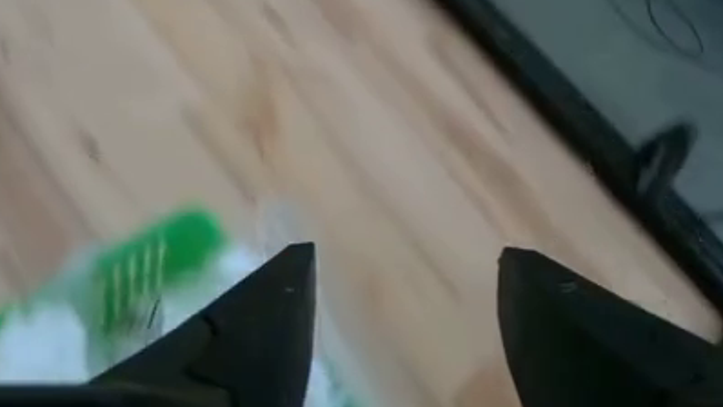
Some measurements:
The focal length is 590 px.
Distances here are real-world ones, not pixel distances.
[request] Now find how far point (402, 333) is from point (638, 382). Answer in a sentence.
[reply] The real-world distance between point (638, 382) and point (402, 333) is approximately 10.4 in.
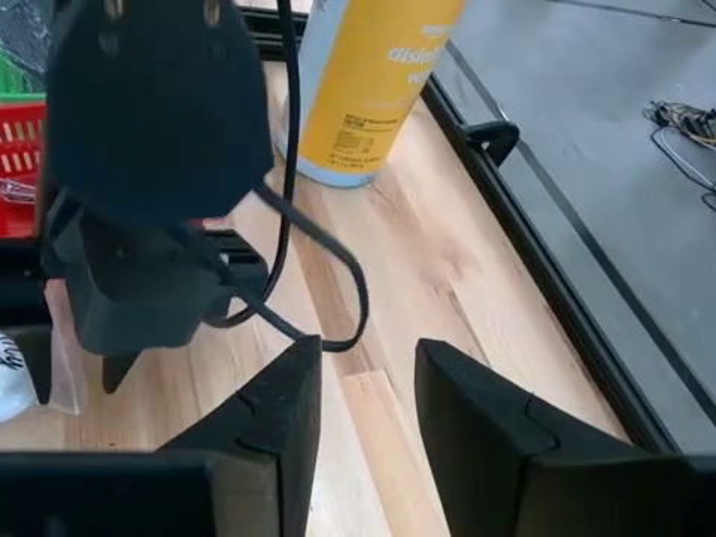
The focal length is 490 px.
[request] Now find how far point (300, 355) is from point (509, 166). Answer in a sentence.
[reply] The real-world distance between point (509, 166) and point (300, 355) is approximately 91.5 in.
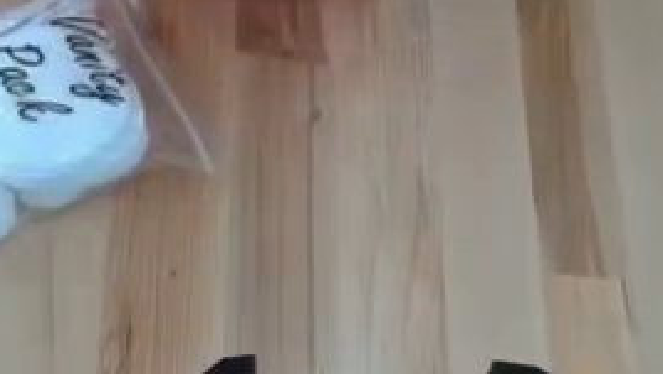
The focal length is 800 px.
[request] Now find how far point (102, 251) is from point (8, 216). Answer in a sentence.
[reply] The real-world distance between point (8, 216) and point (102, 251) is approximately 1.4 in.
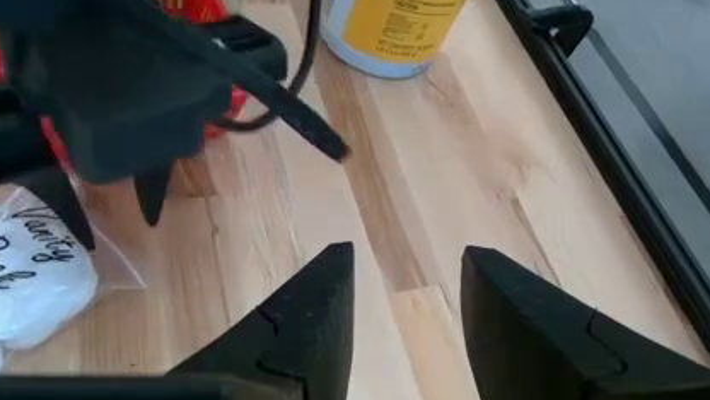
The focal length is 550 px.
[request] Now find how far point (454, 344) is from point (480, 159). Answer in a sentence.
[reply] The real-world distance between point (480, 159) and point (454, 344) is approximately 6.1 in.
